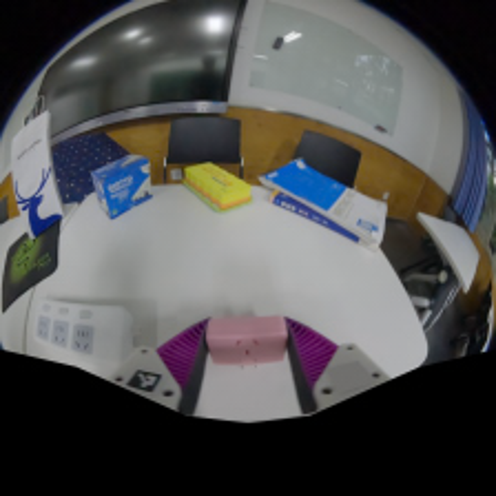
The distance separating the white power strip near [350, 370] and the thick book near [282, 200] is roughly 14.4 inches.
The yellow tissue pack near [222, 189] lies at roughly 13.7 inches from the camera.
